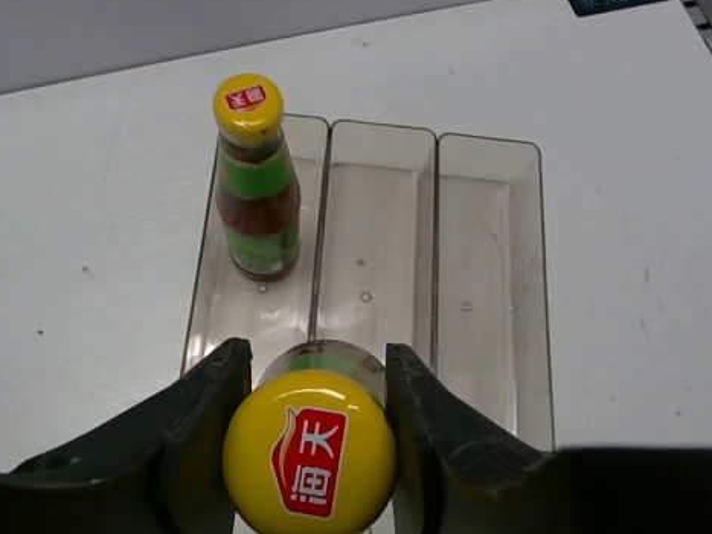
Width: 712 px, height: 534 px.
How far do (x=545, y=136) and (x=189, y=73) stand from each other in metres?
0.310

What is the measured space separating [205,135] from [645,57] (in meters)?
0.412

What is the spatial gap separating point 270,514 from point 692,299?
1.583 feet

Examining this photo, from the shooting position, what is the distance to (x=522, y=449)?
0.082 metres

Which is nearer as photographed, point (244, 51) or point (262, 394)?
point (262, 394)

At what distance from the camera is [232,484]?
0.348 feet

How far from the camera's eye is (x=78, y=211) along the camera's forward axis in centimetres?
45.7

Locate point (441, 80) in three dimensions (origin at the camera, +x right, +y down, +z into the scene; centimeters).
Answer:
(7.5, -16.4, 53.5)

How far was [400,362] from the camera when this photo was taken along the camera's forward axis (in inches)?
4.91

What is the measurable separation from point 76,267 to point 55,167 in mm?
88

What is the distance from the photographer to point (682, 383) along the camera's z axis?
464mm

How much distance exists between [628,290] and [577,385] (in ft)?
0.306

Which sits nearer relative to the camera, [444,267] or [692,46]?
[444,267]

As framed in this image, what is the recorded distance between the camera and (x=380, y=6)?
538 mm

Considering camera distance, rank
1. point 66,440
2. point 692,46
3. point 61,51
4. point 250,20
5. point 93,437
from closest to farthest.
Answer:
point 93,437, point 66,440, point 61,51, point 250,20, point 692,46

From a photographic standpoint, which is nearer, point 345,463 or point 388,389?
point 345,463

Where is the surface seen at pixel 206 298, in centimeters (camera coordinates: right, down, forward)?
(-11.2, 2.4, 44.5)

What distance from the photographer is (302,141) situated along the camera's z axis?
18.41 inches

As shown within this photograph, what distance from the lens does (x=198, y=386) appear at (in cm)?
10.8

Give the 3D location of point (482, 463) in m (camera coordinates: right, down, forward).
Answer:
(0.016, 0.024, 0.074)

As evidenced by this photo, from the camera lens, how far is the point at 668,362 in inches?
18.45

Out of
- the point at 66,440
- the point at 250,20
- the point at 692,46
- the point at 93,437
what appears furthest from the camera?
the point at 692,46

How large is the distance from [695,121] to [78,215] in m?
0.539
